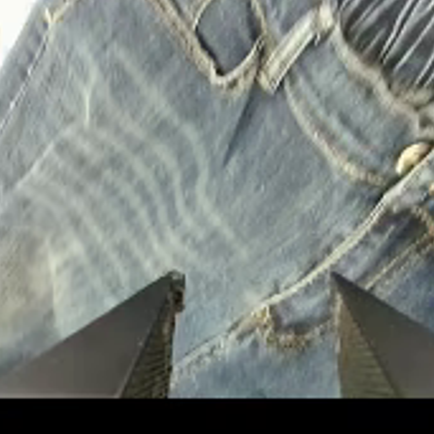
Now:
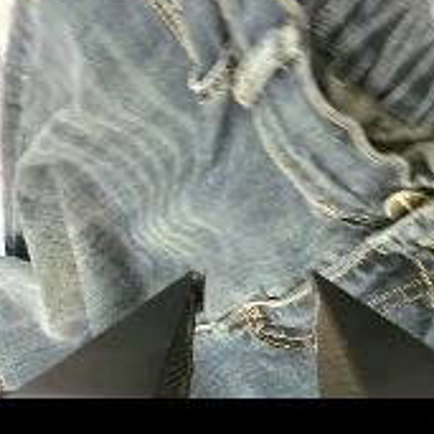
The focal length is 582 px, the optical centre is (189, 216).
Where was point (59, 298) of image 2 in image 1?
[7, 320]
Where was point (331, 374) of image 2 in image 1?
on the gripper
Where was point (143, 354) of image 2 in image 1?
on the gripper
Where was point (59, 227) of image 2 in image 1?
[26, 253]
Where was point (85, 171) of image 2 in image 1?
[69, 206]
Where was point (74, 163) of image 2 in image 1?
[60, 198]
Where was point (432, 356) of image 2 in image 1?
on the gripper
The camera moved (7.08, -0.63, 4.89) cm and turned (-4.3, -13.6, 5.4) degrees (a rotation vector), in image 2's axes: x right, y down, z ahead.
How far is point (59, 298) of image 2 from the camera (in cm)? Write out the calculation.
Match in image 1: (7, 320)
Lens distortion: small
Without the rotation = (7, 320) rotated by (4.3, 13.6, -5.4) degrees = (160, 281)
Shift in x = 160 - 59 = 101 px
Pixels from centre = 160 - 189 = -29 px
Depth = (focal length * move right - pixels from centre * move ahead) / shift = (582 * 7.08 - (-29) * 4.89) / 101 = (4120.56 - (-141.81)) / 101 = 4262.37 / 101 = 42.2 cm
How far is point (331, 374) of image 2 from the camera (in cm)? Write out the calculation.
Match in image 1: it moves with the camera, so can't triangulate
Estimated depth ≈ 13.8 cm
